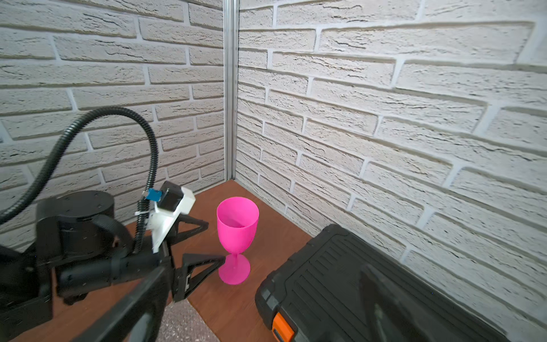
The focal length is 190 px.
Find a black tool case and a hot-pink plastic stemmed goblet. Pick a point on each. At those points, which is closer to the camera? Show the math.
Black tool case: at (310, 290), depth ≈ 34.8 cm
Hot-pink plastic stemmed goblet: at (238, 209), depth ≈ 42.9 cm
Comparison: 34.8 < 42.9
Answer: black tool case
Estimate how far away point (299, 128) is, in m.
0.547
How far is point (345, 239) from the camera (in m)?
0.463
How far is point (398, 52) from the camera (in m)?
0.349
